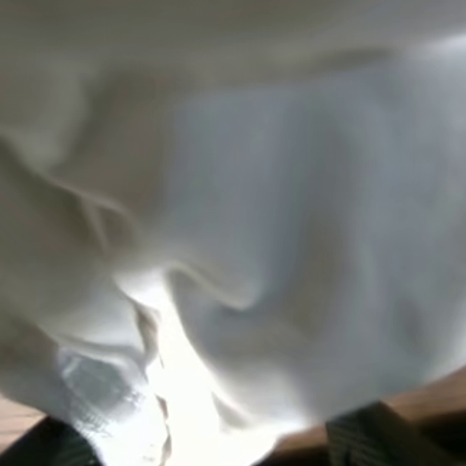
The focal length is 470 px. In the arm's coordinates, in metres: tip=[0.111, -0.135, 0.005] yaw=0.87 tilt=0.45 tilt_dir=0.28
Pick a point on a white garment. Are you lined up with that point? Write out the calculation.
White garment: at (62, 177)
Going straight down, the gripper lands at: (189, 336)
Error right in the image ~ -0.019 m
Error up in the image ~ 0.051 m
Image right, in the arm's axes = (cos(yaw), sin(yaw)) = (cos(0.87), sin(0.87)) = (0.645, 0.764)
Image up, in the arm's axes = (-sin(yaw), cos(yaw)) = (-0.764, 0.645)
Move = error right * image right + error up * image up = -0.019 * (0.645, 0.764) + 0.051 * (-0.764, 0.645) = (-0.051, 0.018) m
Target = tip + move = (0.111, -0.135) + (-0.051, 0.018) = (0.060, -0.117) m
Length of the move = sqrt((-0.051)**2 + 0.018**2) = 0.054 m
Lined up (within 0.02 m)? 0.054 >= 0.02, so no
